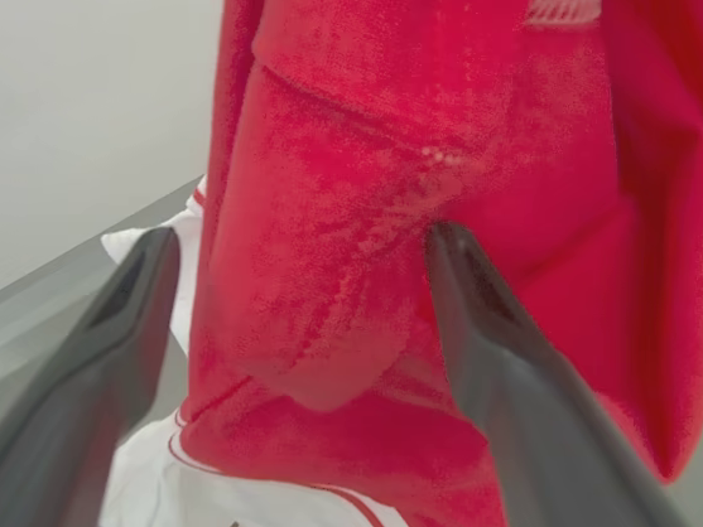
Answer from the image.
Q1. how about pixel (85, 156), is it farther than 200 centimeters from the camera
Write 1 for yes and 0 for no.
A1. 0

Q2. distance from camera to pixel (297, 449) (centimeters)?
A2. 13.8 centimeters

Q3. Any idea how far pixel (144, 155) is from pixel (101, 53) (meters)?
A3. 0.155 meters

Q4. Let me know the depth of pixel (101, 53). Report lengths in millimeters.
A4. 671 millimeters

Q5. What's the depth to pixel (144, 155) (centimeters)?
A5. 79.0 centimeters

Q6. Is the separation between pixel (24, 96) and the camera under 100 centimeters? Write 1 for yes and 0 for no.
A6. 1

